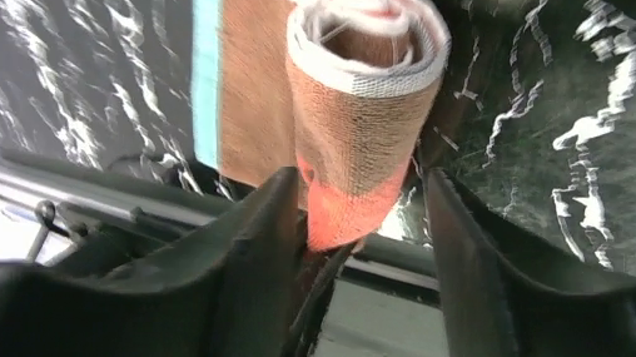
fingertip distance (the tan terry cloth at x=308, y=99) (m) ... 0.042
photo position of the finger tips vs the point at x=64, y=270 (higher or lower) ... higher
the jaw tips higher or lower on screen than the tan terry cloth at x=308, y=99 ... lower
